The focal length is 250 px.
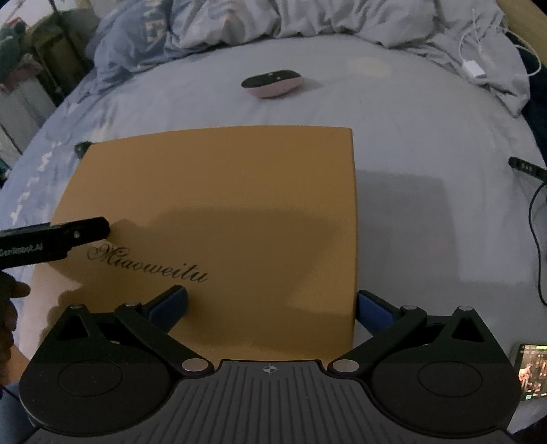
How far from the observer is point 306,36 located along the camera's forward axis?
573 millimetres

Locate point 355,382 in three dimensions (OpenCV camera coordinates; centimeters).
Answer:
(1.9, 3.5, 4.9)

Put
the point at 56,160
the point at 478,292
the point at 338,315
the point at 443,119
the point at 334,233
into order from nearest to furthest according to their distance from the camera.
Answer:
1. the point at 338,315
2. the point at 334,233
3. the point at 478,292
4. the point at 443,119
5. the point at 56,160

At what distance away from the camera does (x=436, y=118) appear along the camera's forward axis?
364 mm

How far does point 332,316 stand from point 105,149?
253 mm

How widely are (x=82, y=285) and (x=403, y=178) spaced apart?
0.372 meters

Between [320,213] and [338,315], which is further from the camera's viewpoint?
[320,213]

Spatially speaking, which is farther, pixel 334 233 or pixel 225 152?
pixel 225 152

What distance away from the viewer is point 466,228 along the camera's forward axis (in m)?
0.261

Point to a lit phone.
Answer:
(532,371)

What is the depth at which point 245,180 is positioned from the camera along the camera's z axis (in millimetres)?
168

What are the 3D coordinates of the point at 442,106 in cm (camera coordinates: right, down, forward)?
(33.9, -24.5, 38.1)

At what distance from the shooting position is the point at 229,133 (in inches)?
7.63

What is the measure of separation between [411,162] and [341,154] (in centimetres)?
21.8

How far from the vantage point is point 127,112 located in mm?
498

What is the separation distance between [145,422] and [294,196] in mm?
142

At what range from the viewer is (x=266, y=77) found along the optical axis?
40.6 cm

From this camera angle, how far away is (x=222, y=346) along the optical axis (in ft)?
0.399
